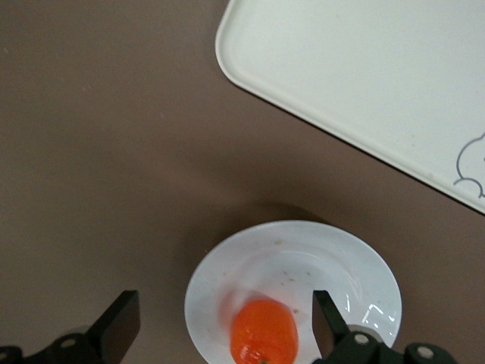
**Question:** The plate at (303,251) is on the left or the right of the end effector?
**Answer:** Right, judging by the image.

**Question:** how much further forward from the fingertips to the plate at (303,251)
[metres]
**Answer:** About 0.140 metres, forward only.

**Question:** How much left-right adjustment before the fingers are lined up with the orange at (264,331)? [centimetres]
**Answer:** Best guess: 3.0 centimetres to the right.

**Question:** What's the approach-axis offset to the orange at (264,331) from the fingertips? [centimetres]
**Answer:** Around 12.2 centimetres to go.

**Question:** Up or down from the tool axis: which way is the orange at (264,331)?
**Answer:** It's down.

